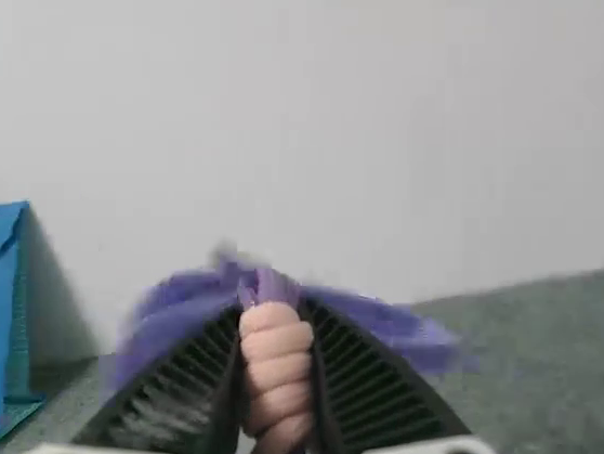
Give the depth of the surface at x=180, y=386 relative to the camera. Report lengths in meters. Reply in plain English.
From where the picture was taken, the surface at x=180, y=386 is about 0.090 meters away.
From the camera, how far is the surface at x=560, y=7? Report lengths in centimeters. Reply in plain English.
From the lens, the surface at x=560, y=7 is about 39.5 centimeters away.
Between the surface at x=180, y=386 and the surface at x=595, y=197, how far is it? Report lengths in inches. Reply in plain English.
Between the surface at x=595, y=197 and the surface at x=180, y=386, the distance is 17.4 inches.
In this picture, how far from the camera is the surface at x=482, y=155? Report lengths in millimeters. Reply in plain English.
Seen from the camera, the surface at x=482, y=155 lies at a depth of 437 millimeters.
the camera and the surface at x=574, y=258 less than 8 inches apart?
No
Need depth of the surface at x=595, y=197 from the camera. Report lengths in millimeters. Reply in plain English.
Relative to the camera, the surface at x=595, y=197 sits at a depth of 427 millimeters.
